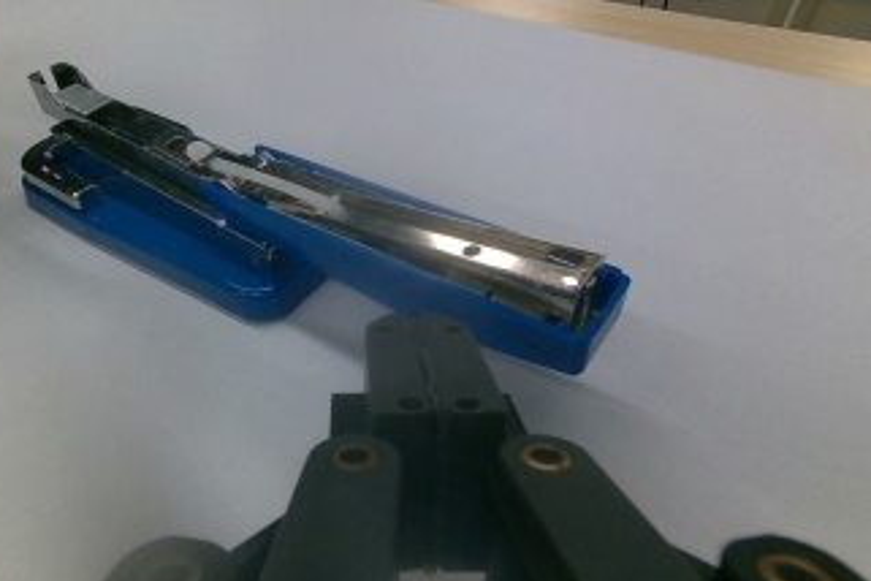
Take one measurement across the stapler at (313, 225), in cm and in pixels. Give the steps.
Real size ≈ 4.3 cm
Edge pixels: (282, 315), (333, 172)
Apparent size = √((333 - 282)² + (315 - 172)²) = 152 px
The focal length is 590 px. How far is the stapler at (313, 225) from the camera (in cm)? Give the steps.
Distance from the camera = focal length · real size / apparent size = 590 · 4.3 / 152 = 16.7 cm
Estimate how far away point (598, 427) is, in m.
0.140
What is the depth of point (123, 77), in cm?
29.7
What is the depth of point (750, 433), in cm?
13.6
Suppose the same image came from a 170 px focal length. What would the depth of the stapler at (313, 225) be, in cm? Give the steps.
Distance from the camera = focal length · real size / apparent size = 170 · 4.3 / 152 = 4.8 cm
